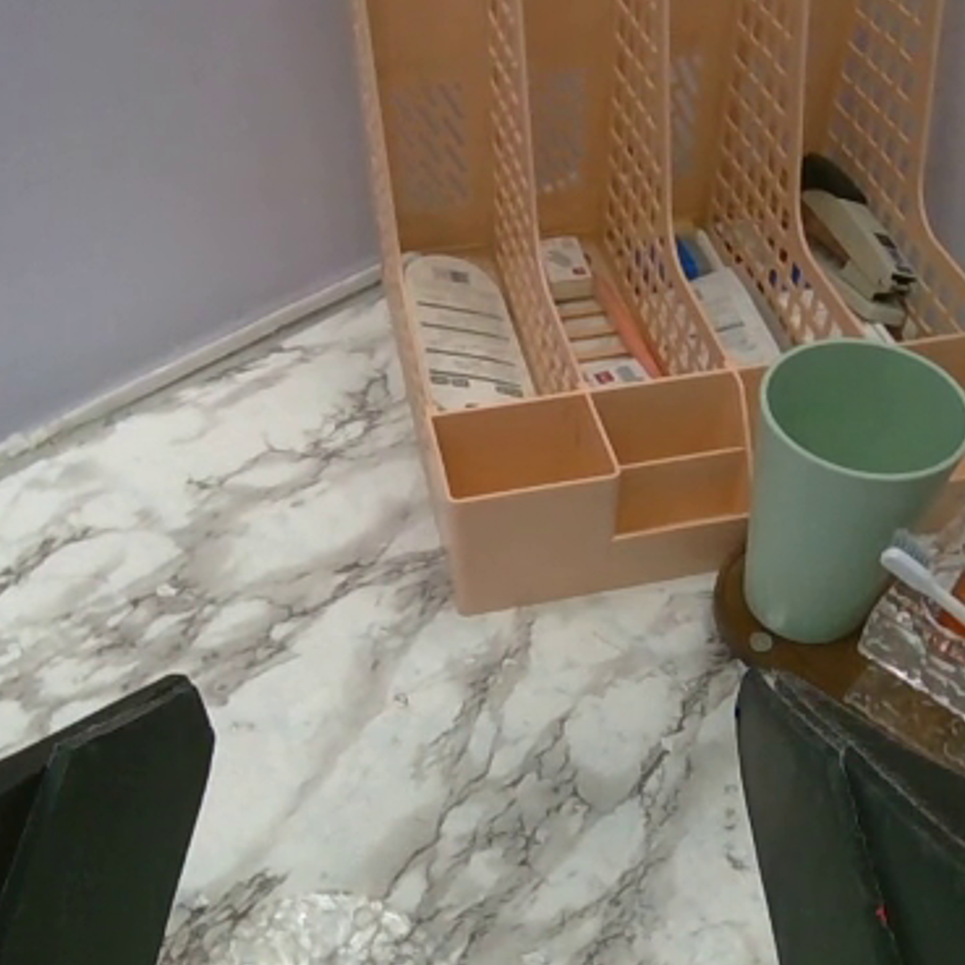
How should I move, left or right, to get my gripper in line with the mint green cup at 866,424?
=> Hmm, right.
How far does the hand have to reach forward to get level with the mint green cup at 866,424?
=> 0.266 metres along the approach axis.
